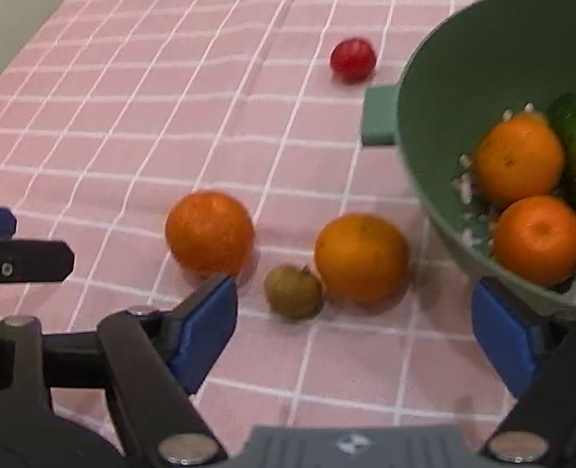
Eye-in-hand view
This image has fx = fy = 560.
Operator: Which lies at a shorter distance from the camera: pixel (379, 52) or pixel (428, 136)?
Robot: Pixel (428, 136).
Operator: Say the depth of pixel (393, 255). (in mm)
Robot: 250mm.
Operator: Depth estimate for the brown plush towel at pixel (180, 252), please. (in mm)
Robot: Not in frame.
